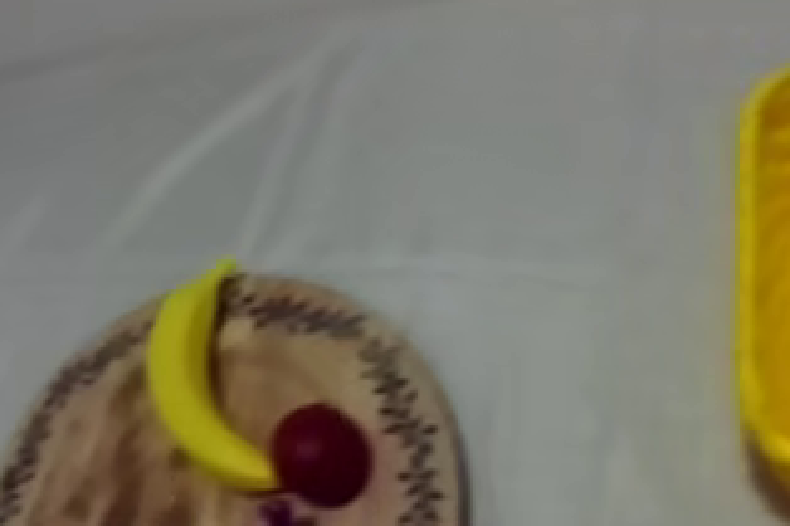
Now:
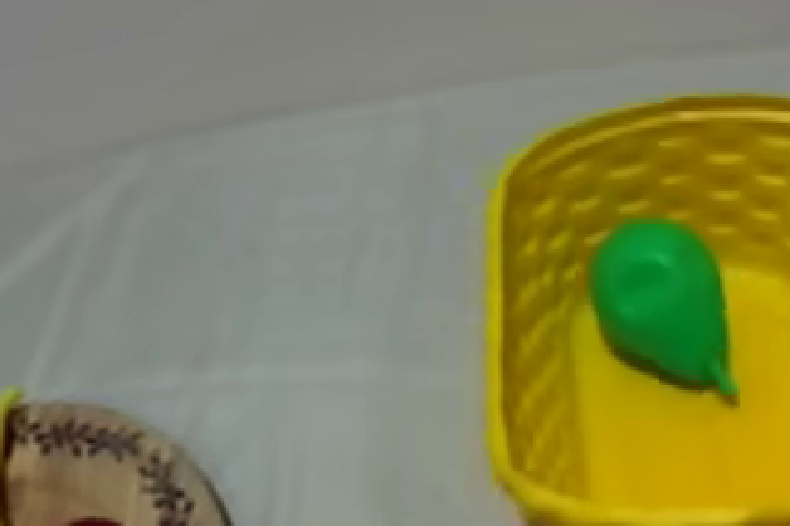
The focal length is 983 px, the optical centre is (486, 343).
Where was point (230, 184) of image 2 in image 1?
[451, 60]
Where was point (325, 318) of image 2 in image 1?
[551, 212]
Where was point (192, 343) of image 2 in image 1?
[413, 225]
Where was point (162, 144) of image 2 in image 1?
[377, 10]
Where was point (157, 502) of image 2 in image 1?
[377, 388]
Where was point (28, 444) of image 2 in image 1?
[242, 316]
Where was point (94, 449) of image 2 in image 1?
[311, 328]
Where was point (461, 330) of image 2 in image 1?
[687, 240]
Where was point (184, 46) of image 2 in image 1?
out of view
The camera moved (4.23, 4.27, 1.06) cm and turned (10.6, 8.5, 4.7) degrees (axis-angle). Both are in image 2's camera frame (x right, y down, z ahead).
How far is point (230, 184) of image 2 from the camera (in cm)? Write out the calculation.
Match in image 1: (451, 60)
Lens distortion: too large to triangulate
Depth ≈ 63.1 cm
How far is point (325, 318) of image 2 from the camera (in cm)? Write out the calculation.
Match in image 1: (551, 212)
Lens distortion: small
Without the rotation = (551, 212) rotated by (-10.6, -8.5, -4.7) degrees = (401, 396)
Parallax in y = 396 − 318 = 78 px
Pixels from centre = 396 − 343 = 53 px
Depth = (focal length × move down − pixels from centre × move ahead) / parallax = (983 × 4.27 − 53 × 1.06) / 78 = (4197.41 − 56.18) / 78 = 4141.23 / 78 = 53.1 cm
